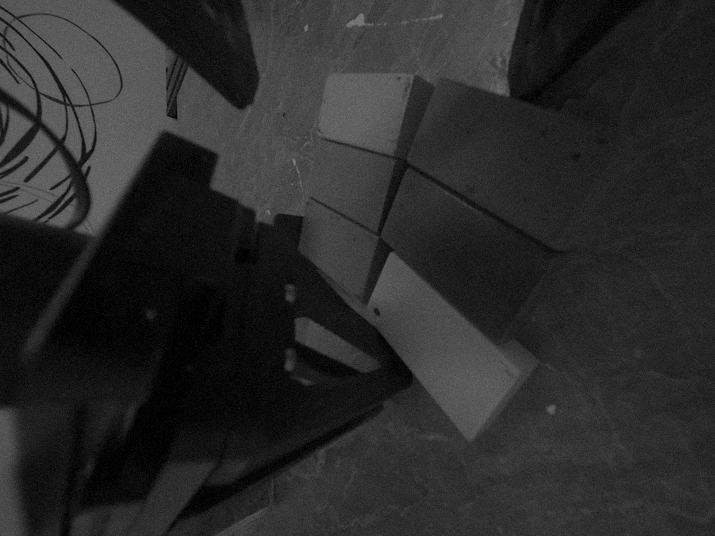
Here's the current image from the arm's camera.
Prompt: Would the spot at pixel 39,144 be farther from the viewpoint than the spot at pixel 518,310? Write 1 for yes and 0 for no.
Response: 1

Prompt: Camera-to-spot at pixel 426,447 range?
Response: 12 centimetres

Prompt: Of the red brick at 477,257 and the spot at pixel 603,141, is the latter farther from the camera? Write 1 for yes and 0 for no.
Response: 0

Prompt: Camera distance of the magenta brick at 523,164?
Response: 8 centimetres

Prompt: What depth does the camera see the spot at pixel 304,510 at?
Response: 20 centimetres

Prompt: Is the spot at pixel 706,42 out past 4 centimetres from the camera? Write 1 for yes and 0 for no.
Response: 1

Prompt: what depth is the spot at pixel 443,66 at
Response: 11 centimetres

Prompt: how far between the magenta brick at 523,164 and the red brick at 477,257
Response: 3 centimetres

